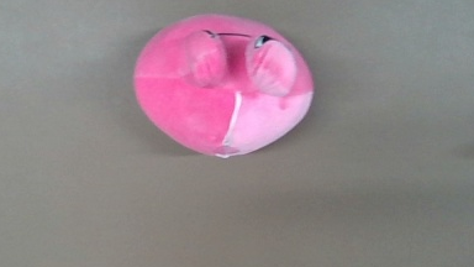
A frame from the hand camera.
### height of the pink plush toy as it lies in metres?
About 0.142 metres

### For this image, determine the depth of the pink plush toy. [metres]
About 0.460 metres

